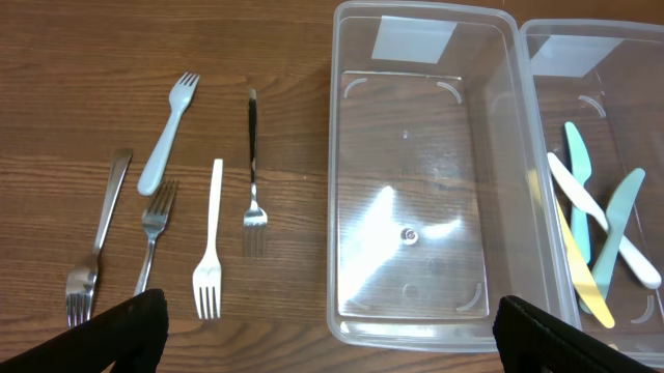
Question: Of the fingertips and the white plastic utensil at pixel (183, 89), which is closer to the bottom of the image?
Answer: the fingertips

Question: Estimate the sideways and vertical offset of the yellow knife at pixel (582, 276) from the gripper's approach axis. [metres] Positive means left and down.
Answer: (-0.259, 0.163)

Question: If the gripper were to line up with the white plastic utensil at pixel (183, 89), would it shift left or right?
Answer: left

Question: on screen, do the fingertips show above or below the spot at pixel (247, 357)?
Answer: above

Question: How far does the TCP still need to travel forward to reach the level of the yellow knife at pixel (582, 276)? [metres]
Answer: 0.201

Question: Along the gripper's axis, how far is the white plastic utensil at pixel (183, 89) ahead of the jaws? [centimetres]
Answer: 33.4

